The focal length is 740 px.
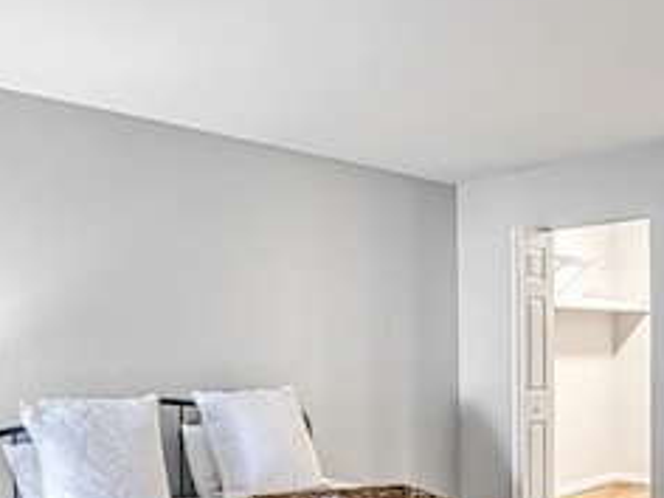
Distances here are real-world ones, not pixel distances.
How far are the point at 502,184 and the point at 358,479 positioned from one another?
235cm

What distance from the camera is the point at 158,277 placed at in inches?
154

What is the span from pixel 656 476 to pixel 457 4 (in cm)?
326

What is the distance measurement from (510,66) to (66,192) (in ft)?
6.96

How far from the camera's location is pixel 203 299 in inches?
161

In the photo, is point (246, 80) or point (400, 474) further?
point (400, 474)

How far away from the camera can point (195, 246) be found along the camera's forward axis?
4117 mm

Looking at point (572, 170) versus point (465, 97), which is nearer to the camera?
point (465, 97)

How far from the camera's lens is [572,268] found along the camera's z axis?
6958 mm

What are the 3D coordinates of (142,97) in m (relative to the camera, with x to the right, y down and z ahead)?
(-0.92, -0.70, 3.58)

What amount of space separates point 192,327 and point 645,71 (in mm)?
2489

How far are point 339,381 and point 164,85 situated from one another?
7.34 ft

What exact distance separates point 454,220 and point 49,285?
3.27 meters

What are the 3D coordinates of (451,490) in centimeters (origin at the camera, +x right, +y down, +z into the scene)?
(87, 183, 542)

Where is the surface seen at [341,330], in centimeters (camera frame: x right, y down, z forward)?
(4, 56, 484)

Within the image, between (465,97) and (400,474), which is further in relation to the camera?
(400,474)

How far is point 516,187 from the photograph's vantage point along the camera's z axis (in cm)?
547

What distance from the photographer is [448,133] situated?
4.41m

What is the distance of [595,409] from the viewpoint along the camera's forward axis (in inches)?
290

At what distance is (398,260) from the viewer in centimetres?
530

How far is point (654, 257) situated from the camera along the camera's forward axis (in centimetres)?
471
